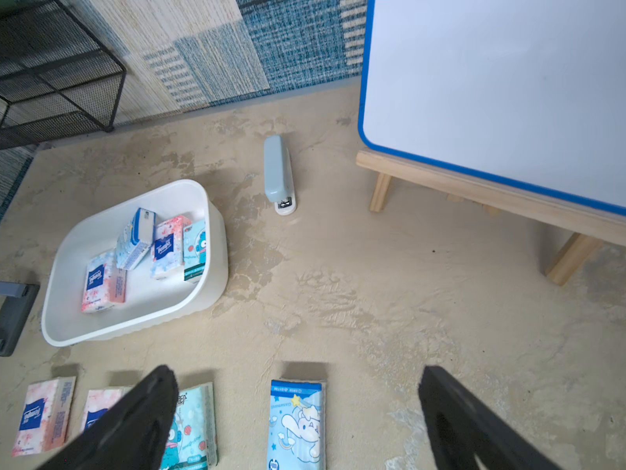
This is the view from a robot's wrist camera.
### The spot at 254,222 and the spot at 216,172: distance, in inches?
Estimated: 4.8 in.

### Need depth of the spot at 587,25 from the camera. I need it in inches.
Approximately 6.1 in.

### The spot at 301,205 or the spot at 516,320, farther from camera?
The spot at 301,205.

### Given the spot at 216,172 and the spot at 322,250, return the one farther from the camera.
The spot at 216,172 lies farther out.

